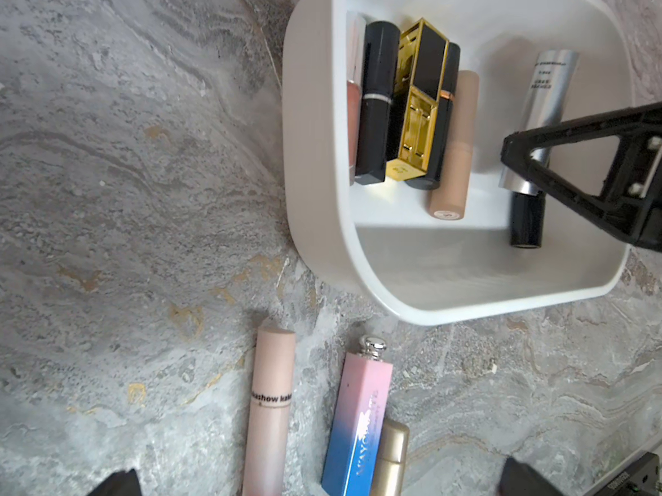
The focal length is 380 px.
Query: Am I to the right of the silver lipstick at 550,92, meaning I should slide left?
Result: no
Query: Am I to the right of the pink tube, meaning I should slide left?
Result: yes
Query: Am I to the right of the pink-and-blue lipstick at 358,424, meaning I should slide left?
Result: no
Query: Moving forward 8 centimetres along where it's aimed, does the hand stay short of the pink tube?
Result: no
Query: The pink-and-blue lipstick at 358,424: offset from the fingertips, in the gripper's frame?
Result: right: 2.0 centimetres, down: 6.5 centimetres, forward: 7.6 centimetres
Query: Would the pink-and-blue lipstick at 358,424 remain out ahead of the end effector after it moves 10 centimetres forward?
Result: no
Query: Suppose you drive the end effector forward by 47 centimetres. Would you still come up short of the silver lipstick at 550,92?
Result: no
